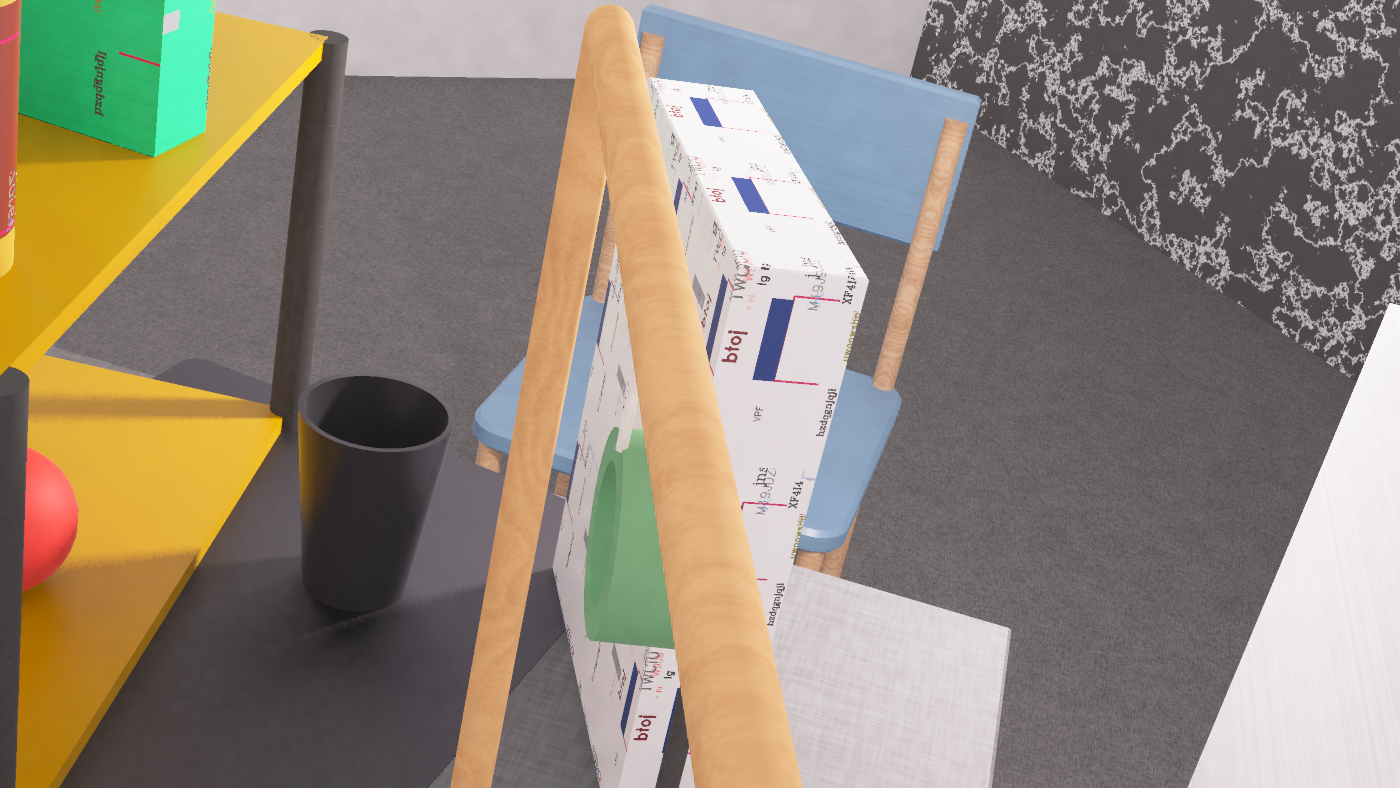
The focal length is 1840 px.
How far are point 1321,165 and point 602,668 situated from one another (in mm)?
3400

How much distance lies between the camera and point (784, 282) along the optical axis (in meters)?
0.669

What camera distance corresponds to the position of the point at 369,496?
0.846 metres

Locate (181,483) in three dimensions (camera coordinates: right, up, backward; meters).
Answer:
(-0.264, -0.046, -0.935)

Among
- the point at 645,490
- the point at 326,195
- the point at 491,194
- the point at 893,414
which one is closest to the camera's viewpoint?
the point at 645,490

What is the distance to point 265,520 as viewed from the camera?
93.7cm

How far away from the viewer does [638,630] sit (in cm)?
39.0

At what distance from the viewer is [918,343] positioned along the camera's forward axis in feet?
11.732

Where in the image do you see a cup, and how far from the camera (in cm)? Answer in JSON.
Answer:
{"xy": [366, 486], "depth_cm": 84.2}

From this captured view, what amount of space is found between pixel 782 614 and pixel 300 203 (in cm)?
32.9

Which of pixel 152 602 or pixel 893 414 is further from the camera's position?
pixel 893 414

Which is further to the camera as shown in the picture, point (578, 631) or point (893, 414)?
point (893, 414)

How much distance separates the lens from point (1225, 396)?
11.967ft

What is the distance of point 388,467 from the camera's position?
0.838 m

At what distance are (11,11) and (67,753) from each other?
12.32 inches

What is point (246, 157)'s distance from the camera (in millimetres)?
3713

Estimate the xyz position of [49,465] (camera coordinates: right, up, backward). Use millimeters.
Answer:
(-290, -32, -820)

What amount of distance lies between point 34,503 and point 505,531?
0.310m
